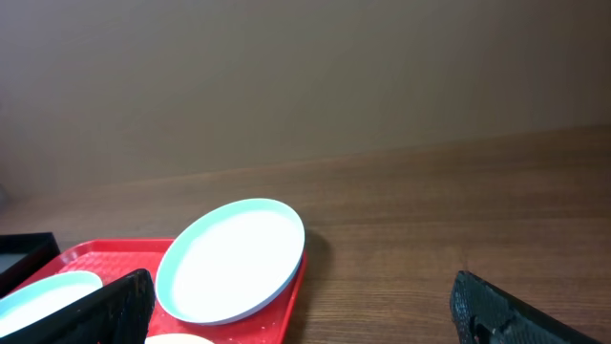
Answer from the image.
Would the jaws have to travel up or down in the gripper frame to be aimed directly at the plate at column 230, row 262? Down
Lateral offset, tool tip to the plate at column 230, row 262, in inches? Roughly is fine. Left 4 in
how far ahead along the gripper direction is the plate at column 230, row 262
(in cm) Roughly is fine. 24 cm
